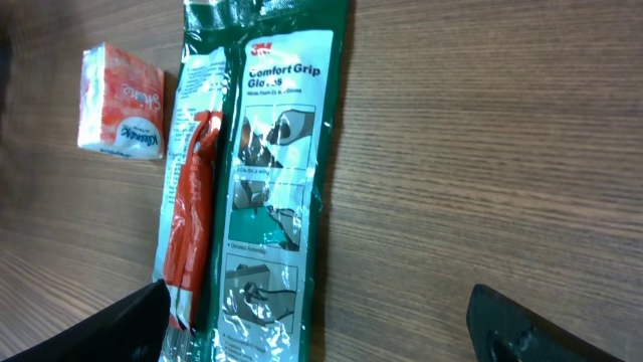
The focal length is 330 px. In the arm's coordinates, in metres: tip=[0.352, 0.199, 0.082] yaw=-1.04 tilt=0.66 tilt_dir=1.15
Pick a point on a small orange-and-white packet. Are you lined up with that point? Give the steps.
Small orange-and-white packet: pixel (122, 81)
Going straight down, the gripper lands at: (388, 259)
Gap right in the picture ≈ -0.179 m
Gap up in the picture ≈ 0.116 m
Picture right, in the arm's axes = (cos(yaw), sin(yaw)) = (cos(-1.04), sin(-1.04)) = (0.506, -0.862)
Picture up, in the arm's axes = (-sin(yaw), cos(yaw)) = (0.862, 0.506)
Move = gap right · picture right + gap up · picture up = -0.179 · (0.506, -0.862) + 0.116 · (0.862, 0.506) = (0.009, 0.213) m
Target = tip + move = (0.352, 0.199) + (0.009, 0.213) = (0.361, 0.412) m
Length of the move = √(0.009² + 0.213²) = 0.213 m
Lined up (within 0.02 m)? 0.213 ≥ 0.02, so no
